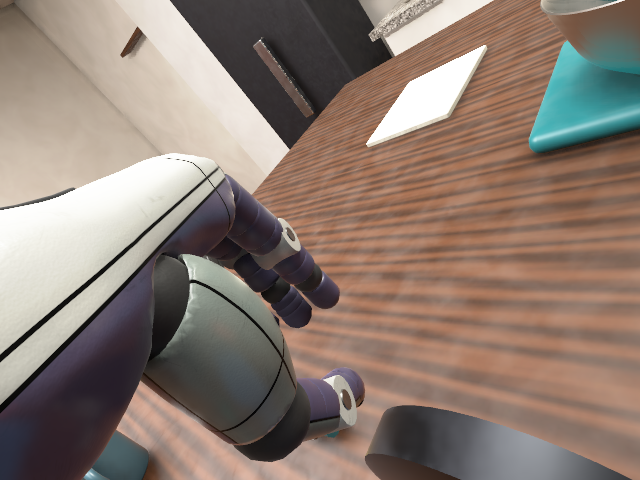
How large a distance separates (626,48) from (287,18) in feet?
6.411

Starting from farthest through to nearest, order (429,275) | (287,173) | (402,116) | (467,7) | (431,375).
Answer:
(467,7)
(287,173)
(402,116)
(429,275)
(431,375)

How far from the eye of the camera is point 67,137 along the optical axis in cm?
420.2

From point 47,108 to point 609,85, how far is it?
4.949 meters

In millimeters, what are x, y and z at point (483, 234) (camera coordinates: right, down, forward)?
(182, -6, 446)

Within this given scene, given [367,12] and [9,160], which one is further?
[9,160]

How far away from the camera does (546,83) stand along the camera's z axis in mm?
598

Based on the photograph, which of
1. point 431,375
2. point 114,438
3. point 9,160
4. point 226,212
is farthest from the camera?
point 9,160

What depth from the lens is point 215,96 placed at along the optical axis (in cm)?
335.7

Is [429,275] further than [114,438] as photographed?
No

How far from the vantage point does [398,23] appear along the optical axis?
1891 mm

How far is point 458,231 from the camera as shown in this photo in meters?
0.477

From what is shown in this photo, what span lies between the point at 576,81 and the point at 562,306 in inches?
12.74

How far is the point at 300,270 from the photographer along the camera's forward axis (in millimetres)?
166

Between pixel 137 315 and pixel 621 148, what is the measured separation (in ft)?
1.618

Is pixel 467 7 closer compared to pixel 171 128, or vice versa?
pixel 467 7

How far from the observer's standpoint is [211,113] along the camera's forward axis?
3.784 meters

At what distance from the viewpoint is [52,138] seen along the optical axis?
161.93 inches

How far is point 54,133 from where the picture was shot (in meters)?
4.129

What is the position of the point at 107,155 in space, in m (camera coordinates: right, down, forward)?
(-2.346, -0.933, 4.435)

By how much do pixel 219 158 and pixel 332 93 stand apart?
7.728 feet

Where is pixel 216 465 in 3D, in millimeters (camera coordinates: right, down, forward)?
(-115, 251, 447)

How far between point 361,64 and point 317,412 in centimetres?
225.5
